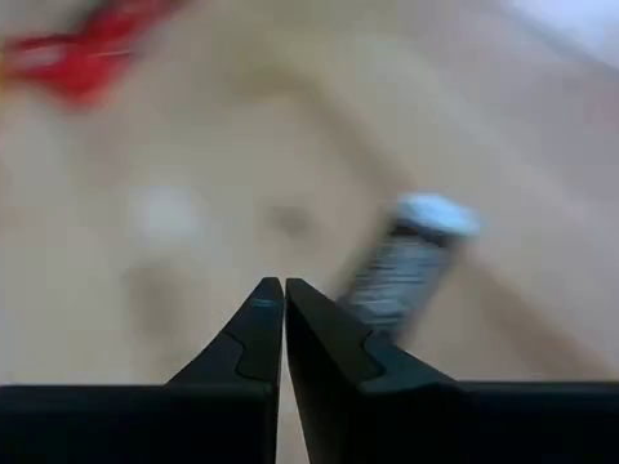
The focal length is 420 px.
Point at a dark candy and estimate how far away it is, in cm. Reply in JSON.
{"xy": [405, 270], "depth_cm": 16.7}
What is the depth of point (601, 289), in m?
0.15
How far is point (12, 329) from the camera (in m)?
0.20
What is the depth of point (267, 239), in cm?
18.8
